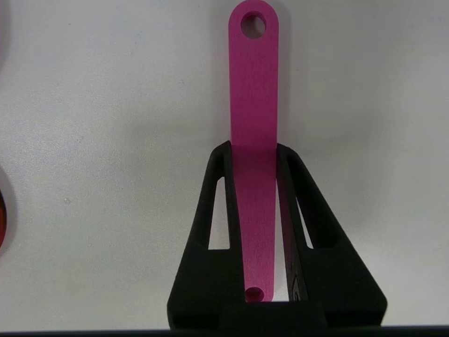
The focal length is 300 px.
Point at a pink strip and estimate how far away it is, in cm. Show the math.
Location: (253, 52)
Edge pixels: (232, 150), (276, 150)
Apparent size = 276 - 232 = 44 px
Real size ~ 1.6 cm
Distance = focal length * real size / apparent size = 300 * 1.6 / 44 = 10.9 cm
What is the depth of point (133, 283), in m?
0.143
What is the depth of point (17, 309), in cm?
14.6
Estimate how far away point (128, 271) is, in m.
0.141
